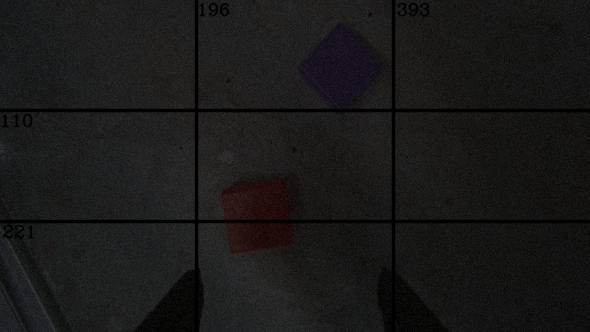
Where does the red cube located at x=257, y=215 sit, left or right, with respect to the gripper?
I'm going with left.
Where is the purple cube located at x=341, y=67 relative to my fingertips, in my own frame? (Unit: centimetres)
Looks like 2.7 centimeters right, 5.4 centimeters up and 7.0 centimeters forward.
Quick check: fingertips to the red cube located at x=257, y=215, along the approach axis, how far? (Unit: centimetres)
Roughly 4.0 centimeters ahead of the tips.
